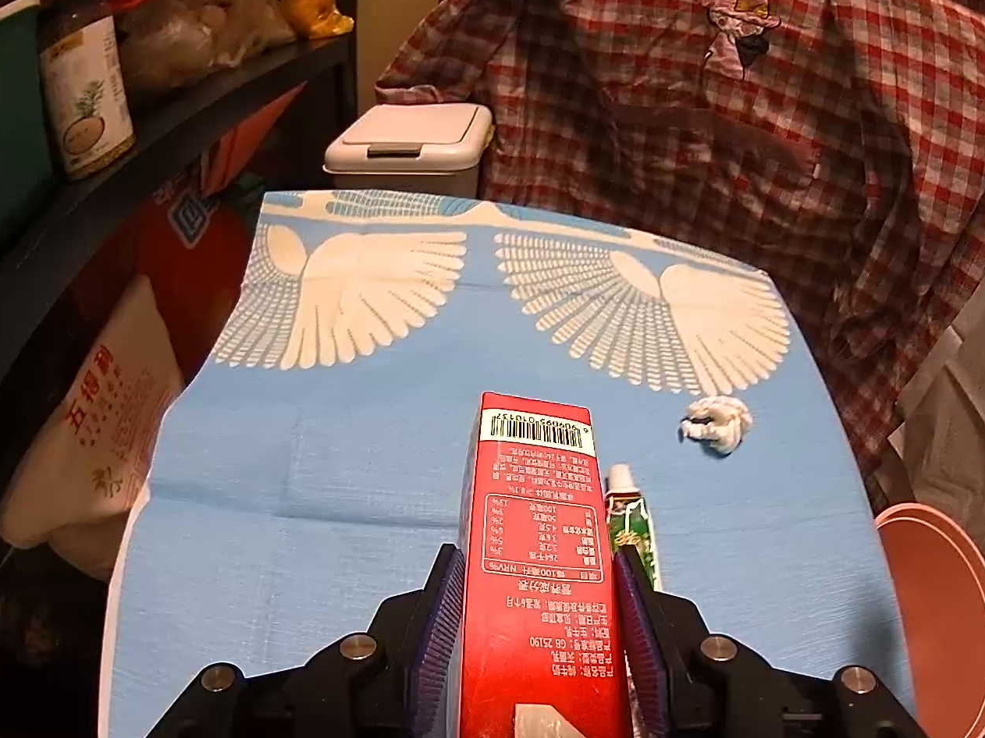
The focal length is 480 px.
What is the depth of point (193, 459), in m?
0.226
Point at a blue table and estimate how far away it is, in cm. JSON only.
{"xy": [291, 475], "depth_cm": 24.1}
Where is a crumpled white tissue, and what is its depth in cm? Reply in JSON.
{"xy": [716, 422], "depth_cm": 29.9}
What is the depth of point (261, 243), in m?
0.329
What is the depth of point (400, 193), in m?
0.374
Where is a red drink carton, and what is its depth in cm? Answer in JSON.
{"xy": [541, 592], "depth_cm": 11.0}
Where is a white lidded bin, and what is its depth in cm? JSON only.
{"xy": [408, 147], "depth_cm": 46.6}
